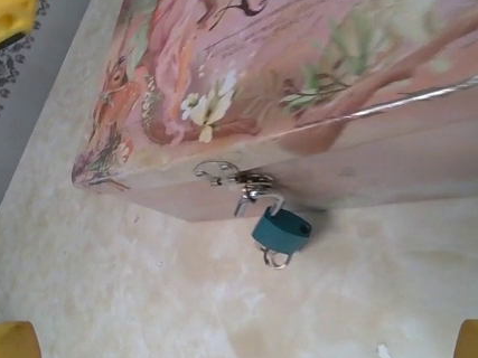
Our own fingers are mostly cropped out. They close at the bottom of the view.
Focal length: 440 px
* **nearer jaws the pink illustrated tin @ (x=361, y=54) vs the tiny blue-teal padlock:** pink illustrated tin
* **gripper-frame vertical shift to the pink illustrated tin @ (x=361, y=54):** 1.9 inches up
